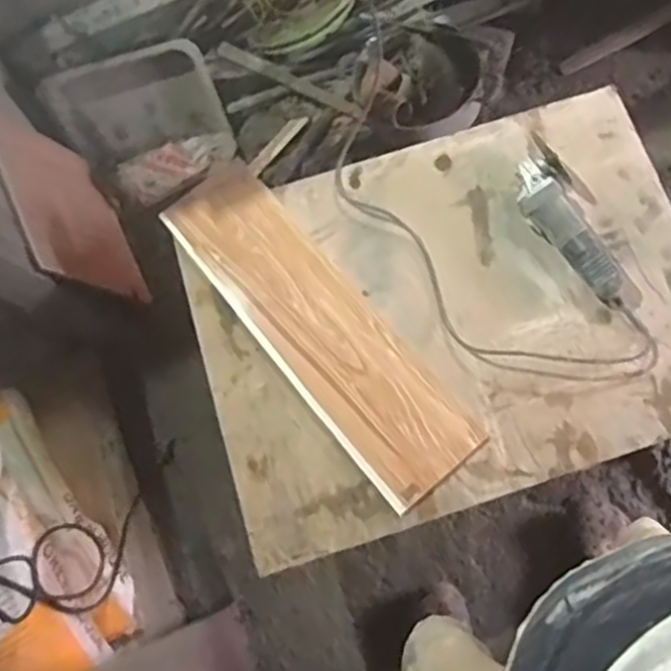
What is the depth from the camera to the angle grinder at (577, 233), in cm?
110.6
